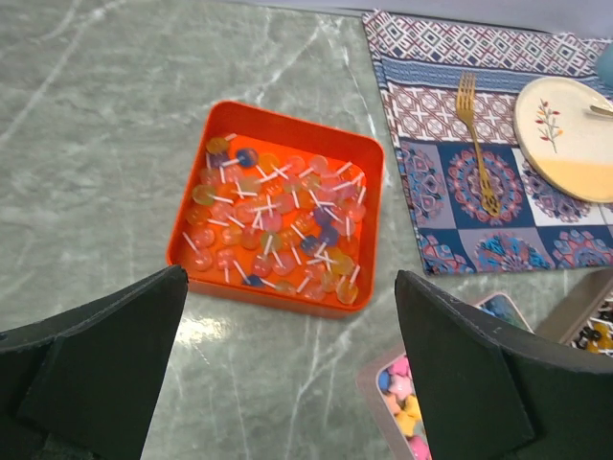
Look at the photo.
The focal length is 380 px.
How far from the camera would you say the point at x=493, y=42 is? Answer in m. Just the number. 0.580
How far is the point at x=467, y=364 away from the point at x=493, y=42? Answer in m. Just the number. 0.648
Please report the distance between the lens and the point at x=467, y=364. Answer in m. Just the number. 0.084
What is the depth value of the point at x=338, y=374? Answer in m. Just the number. 0.362
the point at x=560, y=34 or the point at x=238, y=371 nearer to camera point at x=238, y=371
What depth does the camera see the point at x=238, y=264 at? Answer in m. Just the number. 0.366
